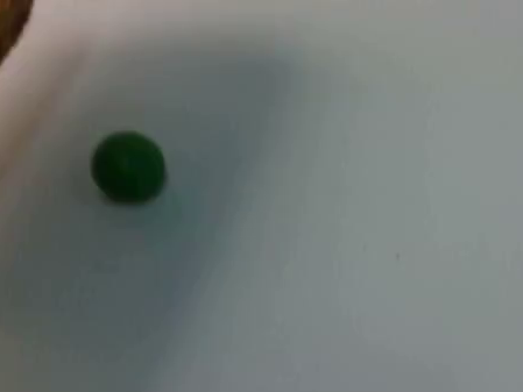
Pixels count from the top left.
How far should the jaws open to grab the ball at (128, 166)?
roughly 43 mm

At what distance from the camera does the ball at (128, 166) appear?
roughly 426 mm

